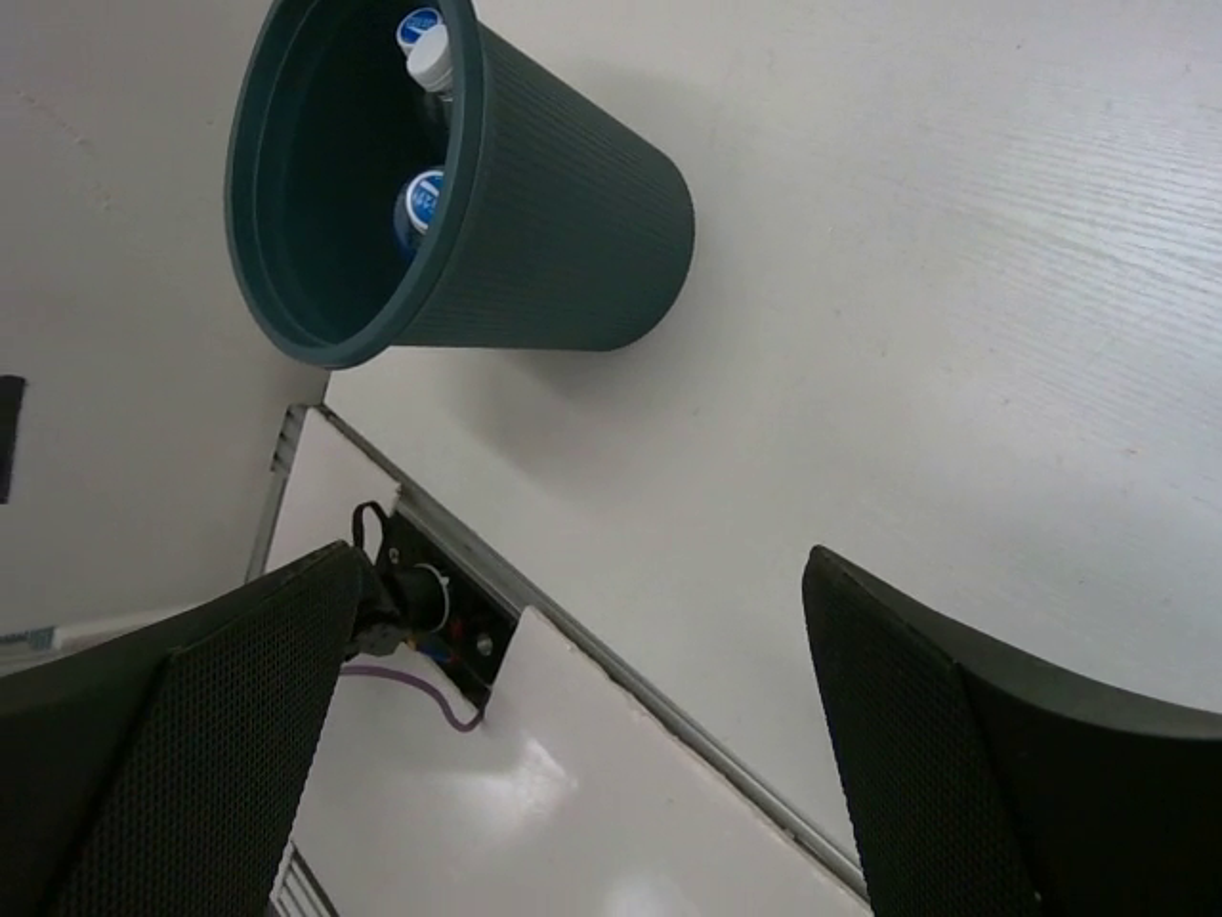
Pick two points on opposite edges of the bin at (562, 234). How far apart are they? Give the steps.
Real span ≈ 30.1 cm
Edge pixels: (228, 184), (684, 184)
Apparent span = 684 - 228 = 456 px
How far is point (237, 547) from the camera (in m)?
0.935
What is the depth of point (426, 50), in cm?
39.4
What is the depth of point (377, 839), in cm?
79.2
